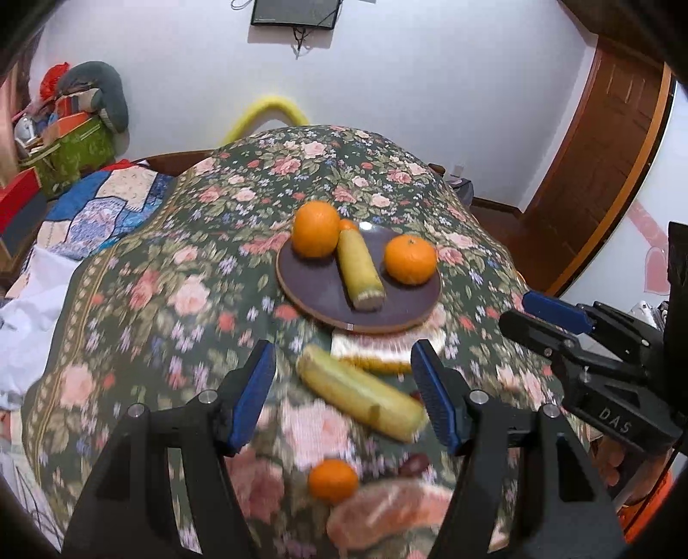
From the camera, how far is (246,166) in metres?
0.508

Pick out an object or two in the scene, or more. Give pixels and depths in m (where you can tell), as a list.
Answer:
- small orange (333, 480): 0.134 m
- tiny orange fruit (347, 224): 0.331 m
- big orange (316, 228): 0.280 m
- mandarin (410, 259): 0.282 m
- patchwork quilt (107, 206)

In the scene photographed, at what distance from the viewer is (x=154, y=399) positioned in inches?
5.98

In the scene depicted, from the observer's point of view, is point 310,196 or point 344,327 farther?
point 310,196

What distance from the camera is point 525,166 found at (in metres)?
1.642

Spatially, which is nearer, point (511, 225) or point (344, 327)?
point (344, 327)

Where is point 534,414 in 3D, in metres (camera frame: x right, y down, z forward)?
(0.060, 0.044, 0.059)

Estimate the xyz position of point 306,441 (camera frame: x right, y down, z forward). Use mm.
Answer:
(-29, 124, 171)

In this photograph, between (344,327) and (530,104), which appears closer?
(344,327)

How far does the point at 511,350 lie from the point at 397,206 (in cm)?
31.3

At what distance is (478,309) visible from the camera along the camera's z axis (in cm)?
30.5

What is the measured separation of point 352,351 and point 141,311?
21.4cm

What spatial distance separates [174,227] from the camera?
1.243 feet

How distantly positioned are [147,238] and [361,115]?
1.325m

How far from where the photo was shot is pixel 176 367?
173 mm

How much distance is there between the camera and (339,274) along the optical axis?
30.0 cm

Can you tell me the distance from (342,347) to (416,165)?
1.782 feet

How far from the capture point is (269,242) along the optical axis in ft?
1.040
